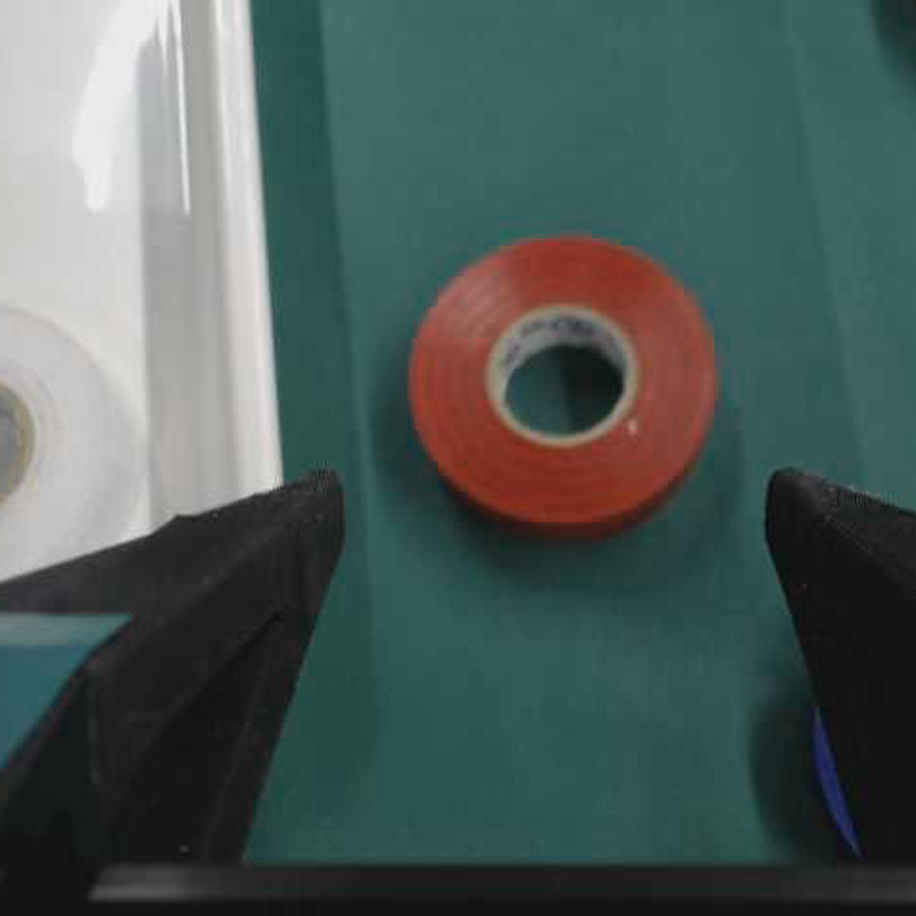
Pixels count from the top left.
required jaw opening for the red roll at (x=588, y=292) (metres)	0.074
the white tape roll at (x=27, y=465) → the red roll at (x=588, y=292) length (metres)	0.141
